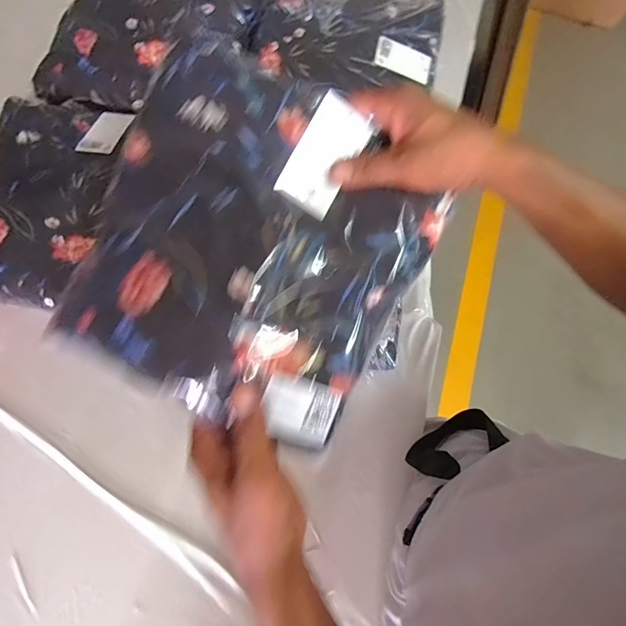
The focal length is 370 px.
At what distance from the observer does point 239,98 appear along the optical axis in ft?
0.87

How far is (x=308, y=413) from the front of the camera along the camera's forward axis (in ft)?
0.86

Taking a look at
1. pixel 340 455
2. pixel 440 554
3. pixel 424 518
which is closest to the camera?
pixel 440 554

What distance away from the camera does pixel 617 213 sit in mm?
272

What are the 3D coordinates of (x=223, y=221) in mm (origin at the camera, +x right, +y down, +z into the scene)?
(-61, -63, 256)

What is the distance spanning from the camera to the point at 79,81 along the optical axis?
482 mm

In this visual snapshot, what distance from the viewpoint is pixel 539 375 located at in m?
1.43

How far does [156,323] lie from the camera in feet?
0.79

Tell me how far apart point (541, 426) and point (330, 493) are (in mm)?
1270

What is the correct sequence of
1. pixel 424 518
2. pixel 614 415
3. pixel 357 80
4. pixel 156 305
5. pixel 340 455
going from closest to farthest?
1. pixel 156 305
2. pixel 424 518
3. pixel 357 80
4. pixel 340 455
5. pixel 614 415

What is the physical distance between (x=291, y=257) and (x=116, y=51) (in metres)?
0.44

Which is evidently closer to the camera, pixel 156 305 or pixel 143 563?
pixel 156 305

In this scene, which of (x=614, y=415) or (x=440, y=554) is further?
(x=614, y=415)

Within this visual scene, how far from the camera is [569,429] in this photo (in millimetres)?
1418

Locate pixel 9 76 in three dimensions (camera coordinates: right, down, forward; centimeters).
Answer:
(-53.1, -41.4, 64.9)

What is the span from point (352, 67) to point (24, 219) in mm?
436

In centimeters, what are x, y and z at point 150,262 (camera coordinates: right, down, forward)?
(-11.0, -3.4, 25.1)

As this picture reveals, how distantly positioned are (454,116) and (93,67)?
1.563ft

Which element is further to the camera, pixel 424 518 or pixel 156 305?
pixel 424 518

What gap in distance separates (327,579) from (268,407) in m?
0.38

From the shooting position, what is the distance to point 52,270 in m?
0.41

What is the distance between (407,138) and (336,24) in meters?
0.36

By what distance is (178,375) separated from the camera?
24.0 centimetres
